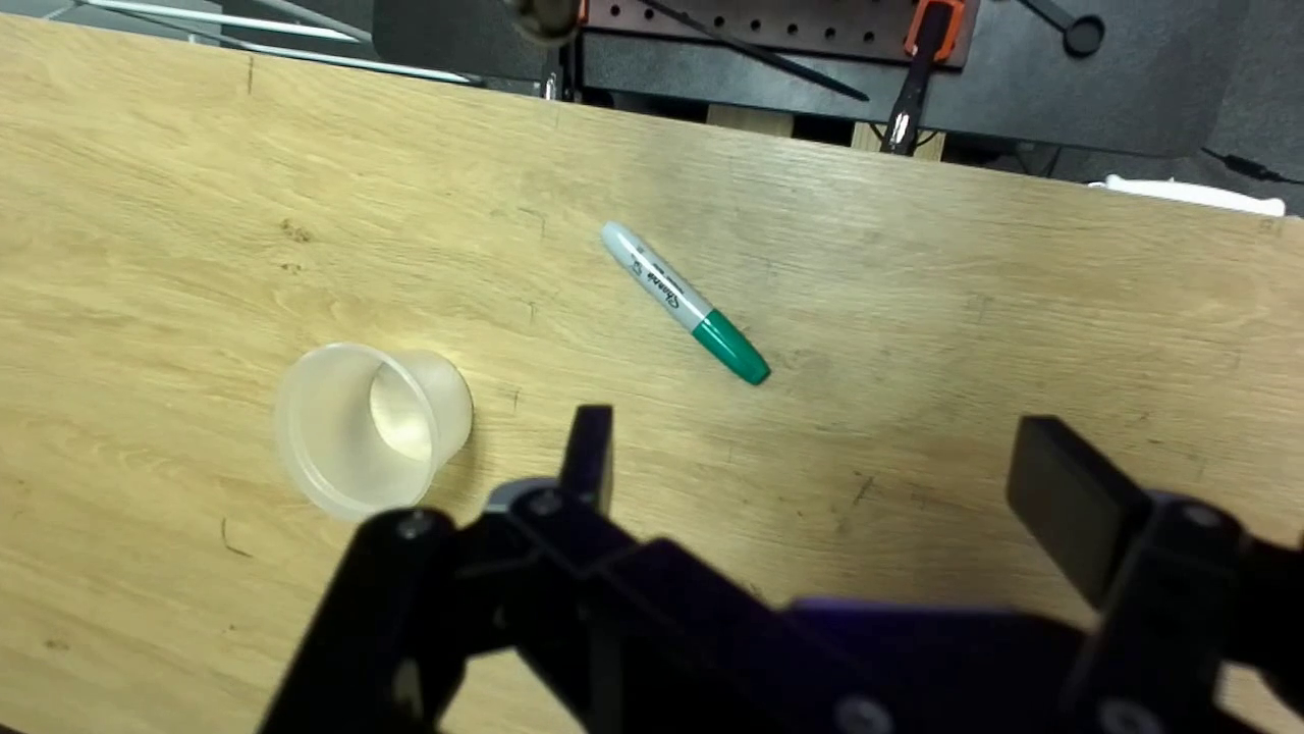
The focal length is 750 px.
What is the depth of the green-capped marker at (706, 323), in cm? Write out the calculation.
True size ≈ 13.9 cm
Edge pixels: (605, 225), (764, 379)
Size in the image = √((764 − 605)² + (379 − 225)²) = 221 px
Distance from the camera = focal length × true size ÷ size in the image = 750 × 13.9 ÷ 221 = 47.2 cm
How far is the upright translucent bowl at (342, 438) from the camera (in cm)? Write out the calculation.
True size ≈ 12.0 cm
Edge pixels: (274, 424), (463, 444)
Size in the image = √((463 − 274)² + (444 − 424)²) = 190 px
Distance from the camera = focal length × true size ÷ size in the image = 750 × 12.0 ÷ 190 = 47.4 cm
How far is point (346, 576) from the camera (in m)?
0.10
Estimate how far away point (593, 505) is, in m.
0.12
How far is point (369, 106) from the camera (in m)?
0.51
